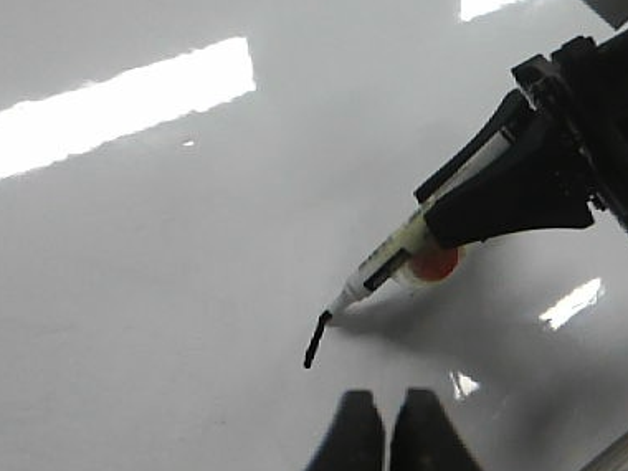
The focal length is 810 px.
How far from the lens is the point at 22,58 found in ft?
1.301

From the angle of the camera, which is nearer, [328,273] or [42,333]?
[42,333]

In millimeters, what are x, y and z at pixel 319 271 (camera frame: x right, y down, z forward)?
(3, 19, 417)

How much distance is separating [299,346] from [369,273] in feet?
0.159

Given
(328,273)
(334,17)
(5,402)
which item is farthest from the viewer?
(334,17)

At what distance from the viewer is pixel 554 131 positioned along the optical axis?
357 mm

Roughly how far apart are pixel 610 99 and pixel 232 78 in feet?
0.649

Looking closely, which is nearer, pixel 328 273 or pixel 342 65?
pixel 328 273

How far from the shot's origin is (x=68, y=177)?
1.258 feet

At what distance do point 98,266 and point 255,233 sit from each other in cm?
7.7

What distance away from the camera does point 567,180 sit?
0.362 meters

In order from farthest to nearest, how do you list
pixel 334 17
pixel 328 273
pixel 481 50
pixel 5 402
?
1. pixel 481 50
2. pixel 334 17
3. pixel 328 273
4. pixel 5 402

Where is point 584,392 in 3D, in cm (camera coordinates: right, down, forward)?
(15.3, 8.9, 45.4)

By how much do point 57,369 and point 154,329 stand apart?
0.043m

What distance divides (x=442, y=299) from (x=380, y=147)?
0.094 m

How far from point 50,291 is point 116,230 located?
0.041 meters

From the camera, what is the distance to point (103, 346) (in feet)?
1.181

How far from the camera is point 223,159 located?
0.420 metres

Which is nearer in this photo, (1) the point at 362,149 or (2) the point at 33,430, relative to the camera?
(2) the point at 33,430

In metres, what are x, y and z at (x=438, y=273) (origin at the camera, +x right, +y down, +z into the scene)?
(0.061, 0.019, 0.397)

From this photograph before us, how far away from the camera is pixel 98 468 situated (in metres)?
0.342

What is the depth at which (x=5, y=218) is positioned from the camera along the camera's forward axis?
0.365 metres

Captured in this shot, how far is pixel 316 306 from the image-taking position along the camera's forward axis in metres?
0.408
